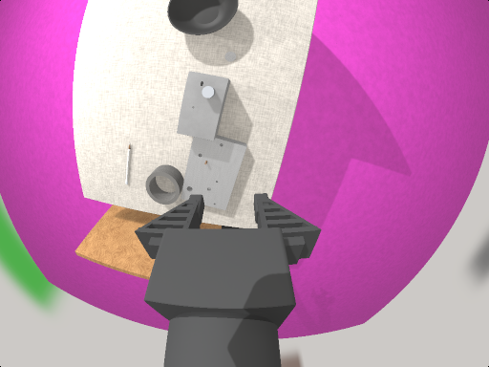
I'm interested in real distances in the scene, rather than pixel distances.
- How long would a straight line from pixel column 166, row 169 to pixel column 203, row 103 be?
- about 21 centimeters
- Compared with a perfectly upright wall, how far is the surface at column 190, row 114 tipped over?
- about 90°
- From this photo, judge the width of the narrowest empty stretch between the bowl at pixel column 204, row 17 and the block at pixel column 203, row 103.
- about 8 centimeters
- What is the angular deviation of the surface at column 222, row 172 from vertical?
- about 90°
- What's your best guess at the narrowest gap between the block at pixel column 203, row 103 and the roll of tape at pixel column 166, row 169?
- about 12 centimeters
